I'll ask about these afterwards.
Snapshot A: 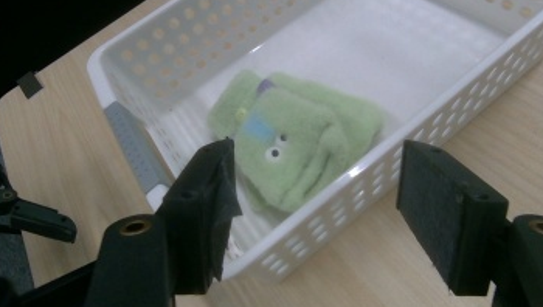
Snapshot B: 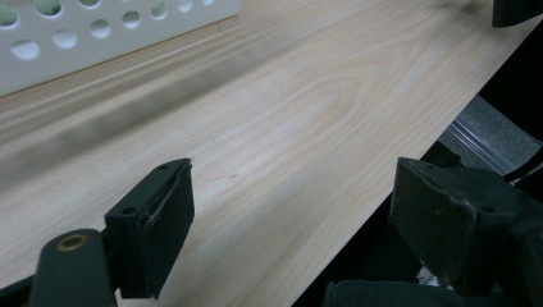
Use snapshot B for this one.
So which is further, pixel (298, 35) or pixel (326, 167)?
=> Pixel (298, 35).
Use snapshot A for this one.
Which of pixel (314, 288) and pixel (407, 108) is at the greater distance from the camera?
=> Pixel (407, 108).
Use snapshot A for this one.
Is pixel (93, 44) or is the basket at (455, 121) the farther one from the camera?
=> Pixel (93, 44).
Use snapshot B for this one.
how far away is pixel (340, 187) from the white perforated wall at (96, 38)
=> Around 13.8 centimetres.
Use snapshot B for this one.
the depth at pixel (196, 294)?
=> Around 10.6 centimetres.
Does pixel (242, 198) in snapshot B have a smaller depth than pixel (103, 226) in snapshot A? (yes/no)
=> Yes.
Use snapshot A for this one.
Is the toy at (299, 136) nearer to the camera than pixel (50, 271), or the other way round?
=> The toy at (299, 136).
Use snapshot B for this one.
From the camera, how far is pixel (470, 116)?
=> Around 97.0 centimetres.
